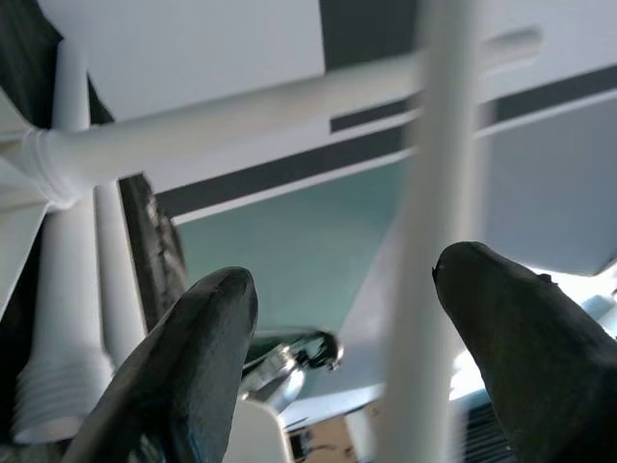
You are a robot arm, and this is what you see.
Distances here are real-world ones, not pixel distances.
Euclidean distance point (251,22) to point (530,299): 54 centimetres
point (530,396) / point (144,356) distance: 6 centimetres
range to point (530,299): 7 centimetres
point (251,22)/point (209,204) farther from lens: point (209,204)
